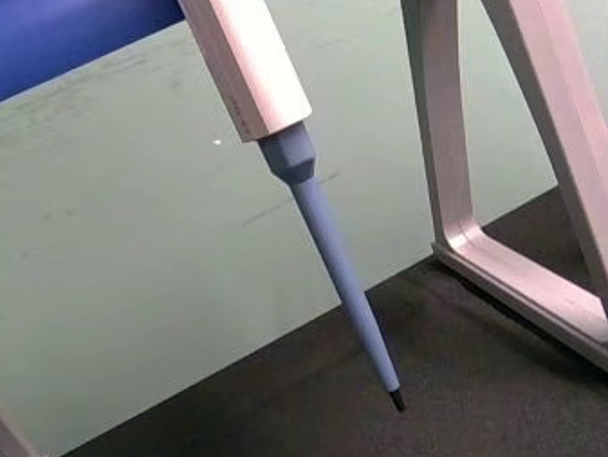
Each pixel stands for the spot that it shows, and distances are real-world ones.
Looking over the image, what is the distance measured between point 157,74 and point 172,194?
0.117 m

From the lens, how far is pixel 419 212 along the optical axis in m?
0.814

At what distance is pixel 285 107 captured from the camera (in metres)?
0.230

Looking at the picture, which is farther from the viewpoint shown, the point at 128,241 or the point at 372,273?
the point at 372,273

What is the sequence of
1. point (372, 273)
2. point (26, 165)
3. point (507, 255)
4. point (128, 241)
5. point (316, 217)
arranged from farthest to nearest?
point (372, 273) > point (128, 241) > point (26, 165) > point (507, 255) > point (316, 217)

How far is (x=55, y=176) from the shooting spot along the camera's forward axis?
0.649 m

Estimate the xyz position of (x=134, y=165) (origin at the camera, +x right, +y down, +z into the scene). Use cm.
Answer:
(-16.4, -6.1, 67.5)

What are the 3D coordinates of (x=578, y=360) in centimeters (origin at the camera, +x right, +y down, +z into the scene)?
(12.8, 6.2, 34.2)

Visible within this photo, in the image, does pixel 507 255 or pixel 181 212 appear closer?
pixel 507 255

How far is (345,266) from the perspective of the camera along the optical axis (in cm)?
25.3

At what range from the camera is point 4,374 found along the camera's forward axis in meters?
0.682

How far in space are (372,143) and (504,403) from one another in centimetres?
47.1

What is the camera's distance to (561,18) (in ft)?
0.911

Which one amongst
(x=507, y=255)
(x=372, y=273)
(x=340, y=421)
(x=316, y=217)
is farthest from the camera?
(x=372, y=273)

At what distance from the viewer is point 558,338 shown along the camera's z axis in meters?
0.356

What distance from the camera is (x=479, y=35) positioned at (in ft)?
2.521

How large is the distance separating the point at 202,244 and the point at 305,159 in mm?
496

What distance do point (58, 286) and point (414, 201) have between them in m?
0.394

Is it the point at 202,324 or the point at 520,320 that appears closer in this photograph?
the point at 520,320

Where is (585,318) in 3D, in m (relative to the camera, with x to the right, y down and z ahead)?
(0.132, 0.043, 0.345)

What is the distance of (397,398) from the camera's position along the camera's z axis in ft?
0.881

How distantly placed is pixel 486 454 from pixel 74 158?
1.568ft

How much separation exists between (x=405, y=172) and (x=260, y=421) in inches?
18.48
